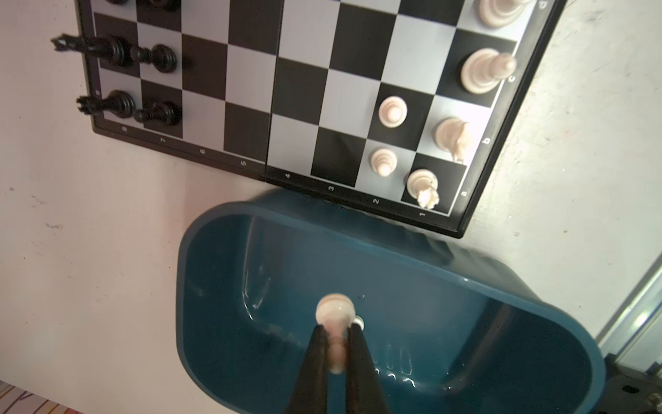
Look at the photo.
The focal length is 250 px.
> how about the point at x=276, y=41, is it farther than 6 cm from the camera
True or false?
True.
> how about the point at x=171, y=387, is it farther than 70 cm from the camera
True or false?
False.
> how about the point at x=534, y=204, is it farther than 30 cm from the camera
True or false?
False.
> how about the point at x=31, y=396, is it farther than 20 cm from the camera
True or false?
True.
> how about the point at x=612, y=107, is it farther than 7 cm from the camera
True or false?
True.
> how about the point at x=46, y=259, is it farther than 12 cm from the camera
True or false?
True.
